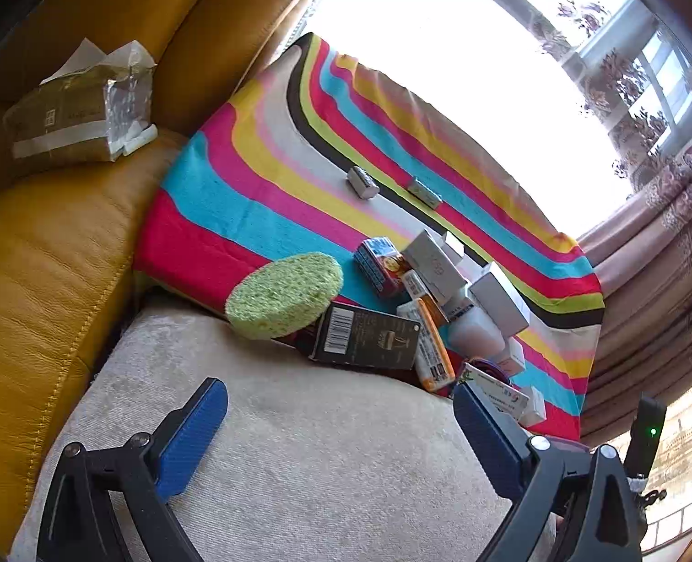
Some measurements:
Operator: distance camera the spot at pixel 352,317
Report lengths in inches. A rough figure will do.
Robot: 7 in
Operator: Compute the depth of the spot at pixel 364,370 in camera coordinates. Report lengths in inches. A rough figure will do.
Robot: 8 in
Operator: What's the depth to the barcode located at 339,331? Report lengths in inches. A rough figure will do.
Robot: 7 in
